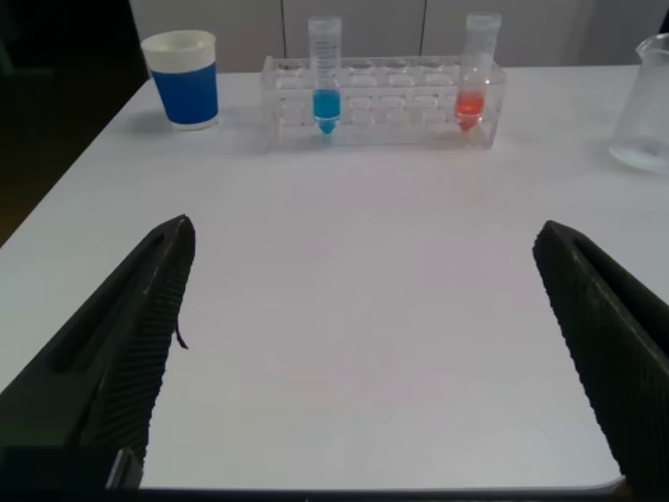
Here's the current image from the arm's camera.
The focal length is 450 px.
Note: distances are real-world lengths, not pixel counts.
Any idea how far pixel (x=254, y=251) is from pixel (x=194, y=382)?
118 mm.
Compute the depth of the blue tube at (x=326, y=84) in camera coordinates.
442 mm.
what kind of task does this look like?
handling lab tubes and liquids
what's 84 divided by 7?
84 divided by 7 is 12.
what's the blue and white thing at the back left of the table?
it looks like a paper cup.
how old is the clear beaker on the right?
i can't tell its age from a photo.
